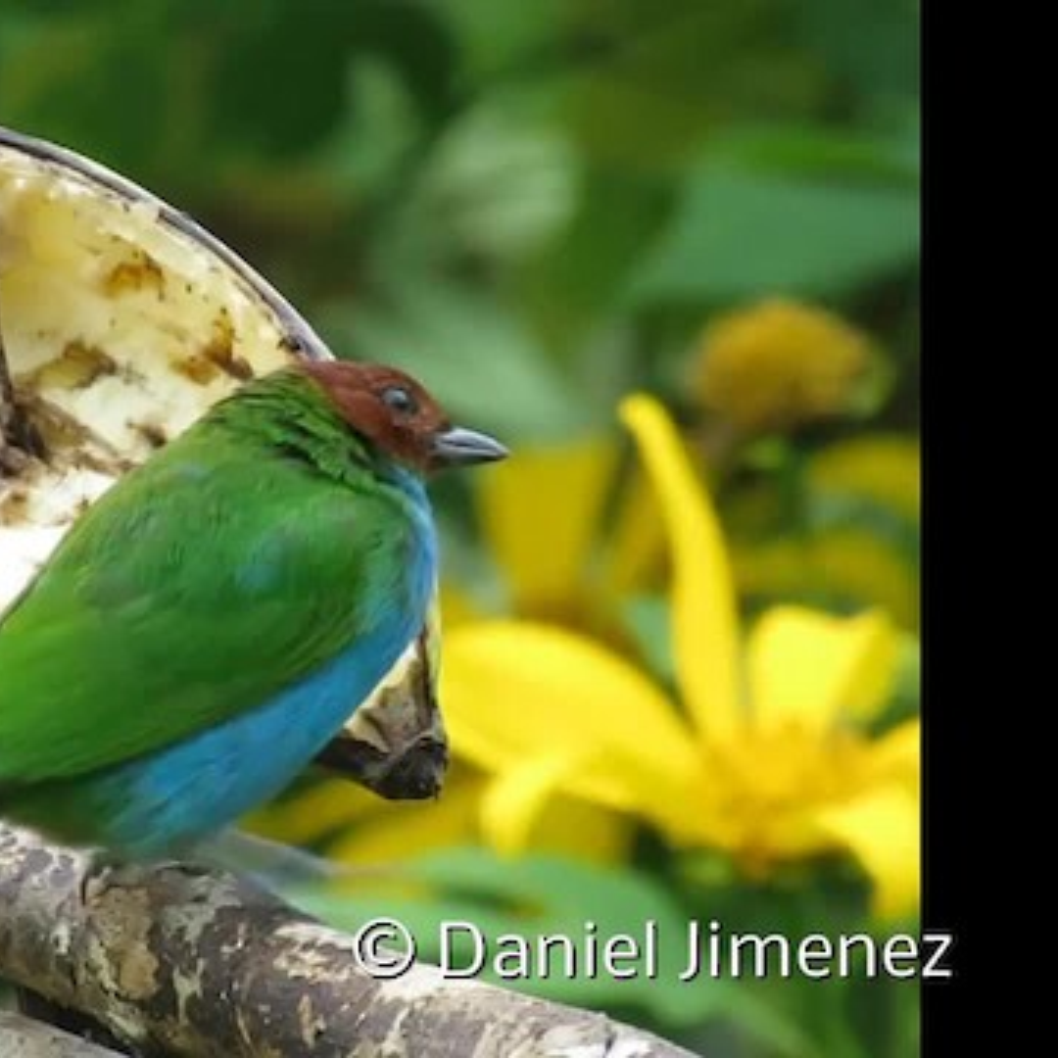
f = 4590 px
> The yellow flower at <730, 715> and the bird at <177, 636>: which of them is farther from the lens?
The more distant is the yellow flower.
